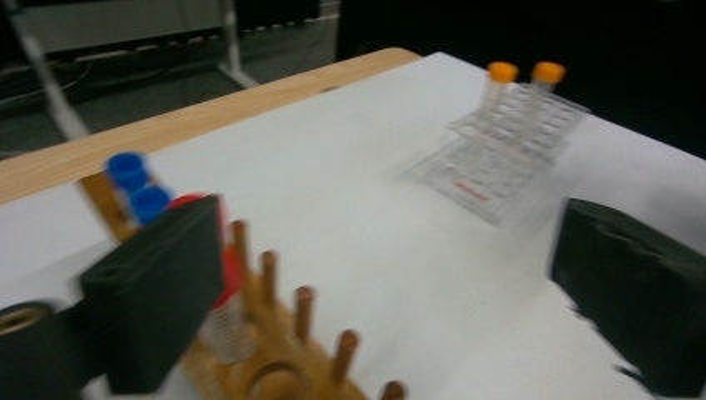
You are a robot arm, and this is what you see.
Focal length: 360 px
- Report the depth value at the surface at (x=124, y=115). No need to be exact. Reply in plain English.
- It's roughly 1.49 m from the lens.
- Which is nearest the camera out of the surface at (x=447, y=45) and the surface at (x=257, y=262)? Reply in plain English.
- I'd say the surface at (x=257, y=262).
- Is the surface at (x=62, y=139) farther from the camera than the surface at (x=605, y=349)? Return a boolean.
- true
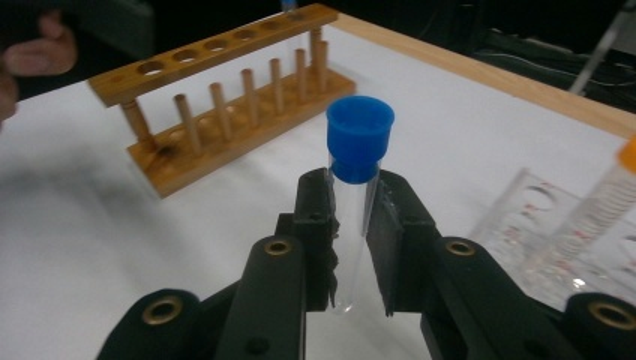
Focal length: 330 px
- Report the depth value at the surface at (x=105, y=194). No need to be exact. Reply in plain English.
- It's roughly 0.28 m from the lens.
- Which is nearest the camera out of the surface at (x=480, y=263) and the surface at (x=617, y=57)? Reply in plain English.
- I'd say the surface at (x=480, y=263).
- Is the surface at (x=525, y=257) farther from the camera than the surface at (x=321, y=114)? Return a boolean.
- false
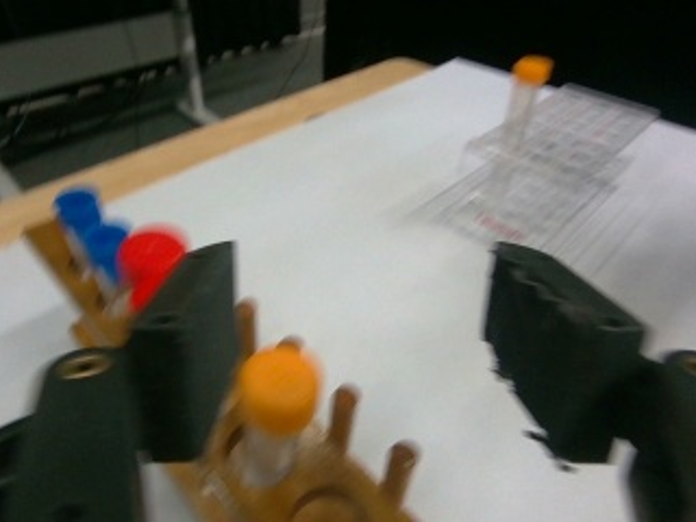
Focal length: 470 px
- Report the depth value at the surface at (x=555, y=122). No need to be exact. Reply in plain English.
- It's roughly 0.37 m from the lens.
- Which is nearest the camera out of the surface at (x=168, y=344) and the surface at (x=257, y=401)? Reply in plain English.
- I'd say the surface at (x=168, y=344).
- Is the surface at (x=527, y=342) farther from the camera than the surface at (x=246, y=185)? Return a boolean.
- false
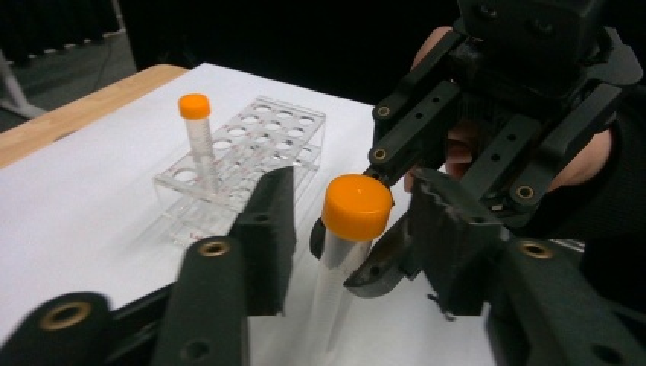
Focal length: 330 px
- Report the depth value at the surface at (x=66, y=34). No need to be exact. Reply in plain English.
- It's roughly 1.96 m from the lens.
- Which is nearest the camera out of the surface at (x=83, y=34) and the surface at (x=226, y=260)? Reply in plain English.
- I'd say the surface at (x=226, y=260).
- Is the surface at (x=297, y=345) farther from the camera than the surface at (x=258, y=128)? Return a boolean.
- false
